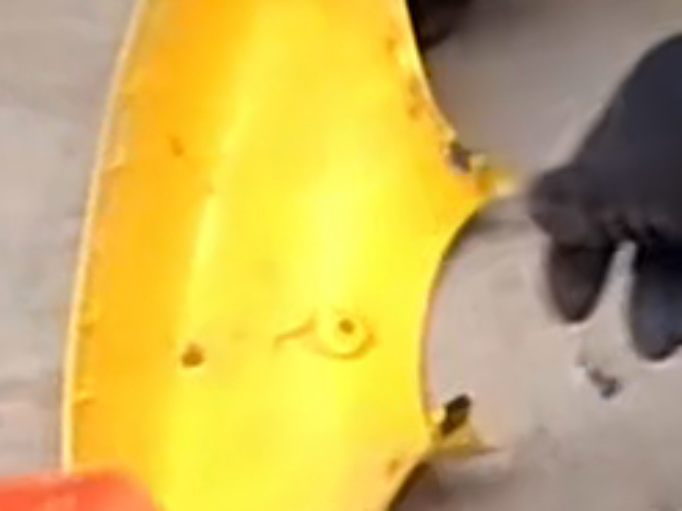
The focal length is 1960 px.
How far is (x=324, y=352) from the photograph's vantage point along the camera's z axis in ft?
2.595

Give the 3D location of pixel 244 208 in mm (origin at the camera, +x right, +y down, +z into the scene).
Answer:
(-39, -19, 809)

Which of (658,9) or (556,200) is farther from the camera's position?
(658,9)

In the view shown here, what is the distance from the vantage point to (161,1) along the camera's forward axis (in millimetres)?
769

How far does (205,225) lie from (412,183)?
86 millimetres

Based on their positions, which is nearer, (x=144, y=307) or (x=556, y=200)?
(x=556, y=200)

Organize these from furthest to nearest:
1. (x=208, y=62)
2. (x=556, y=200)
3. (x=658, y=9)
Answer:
1. (x=658, y=9)
2. (x=208, y=62)
3. (x=556, y=200)

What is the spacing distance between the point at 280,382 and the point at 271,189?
7.9cm

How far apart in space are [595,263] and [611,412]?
0.707ft

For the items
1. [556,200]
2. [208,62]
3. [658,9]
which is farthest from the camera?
[658,9]

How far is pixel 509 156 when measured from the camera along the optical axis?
2.819 ft

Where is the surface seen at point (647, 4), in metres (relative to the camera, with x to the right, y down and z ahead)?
(0.140, -0.115, 0.884)

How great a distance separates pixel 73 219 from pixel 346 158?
0.412ft

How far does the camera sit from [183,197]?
816mm

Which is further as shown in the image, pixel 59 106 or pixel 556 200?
pixel 59 106

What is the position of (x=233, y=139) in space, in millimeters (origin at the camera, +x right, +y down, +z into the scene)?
(-43, -47, 806)

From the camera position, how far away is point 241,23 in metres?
0.793

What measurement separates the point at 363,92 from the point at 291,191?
50mm

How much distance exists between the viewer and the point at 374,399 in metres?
0.787

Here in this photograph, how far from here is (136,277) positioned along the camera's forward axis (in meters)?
0.821

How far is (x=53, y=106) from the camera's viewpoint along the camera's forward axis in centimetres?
86.6

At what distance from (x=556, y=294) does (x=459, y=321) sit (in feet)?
0.692

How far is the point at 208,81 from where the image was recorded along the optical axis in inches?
31.34
